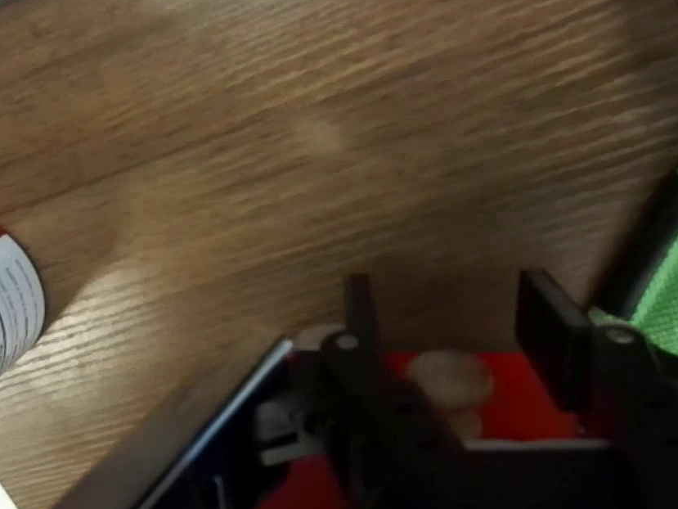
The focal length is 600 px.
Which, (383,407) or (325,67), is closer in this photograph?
(383,407)

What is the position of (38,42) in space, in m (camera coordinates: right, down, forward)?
(-0.097, -0.069, 0.196)

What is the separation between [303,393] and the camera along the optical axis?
0.12 metres

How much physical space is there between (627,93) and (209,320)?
16.1cm

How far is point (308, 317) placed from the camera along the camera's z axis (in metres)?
0.22

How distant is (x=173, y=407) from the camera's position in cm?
10.6

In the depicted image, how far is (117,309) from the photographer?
22.7 cm

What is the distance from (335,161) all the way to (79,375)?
13.4 cm

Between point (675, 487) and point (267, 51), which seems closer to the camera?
point (675, 487)

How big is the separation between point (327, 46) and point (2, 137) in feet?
0.38

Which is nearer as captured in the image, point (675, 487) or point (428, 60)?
point (675, 487)

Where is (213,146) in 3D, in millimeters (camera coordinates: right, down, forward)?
(-42, -36, 201)

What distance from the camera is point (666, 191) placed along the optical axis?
0.19 metres

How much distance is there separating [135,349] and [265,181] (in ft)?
0.28

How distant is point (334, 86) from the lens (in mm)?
190

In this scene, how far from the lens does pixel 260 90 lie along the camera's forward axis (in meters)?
0.19

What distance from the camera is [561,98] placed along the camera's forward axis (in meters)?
0.18

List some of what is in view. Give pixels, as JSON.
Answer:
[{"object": "pale round knob", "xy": [450, 379]}]
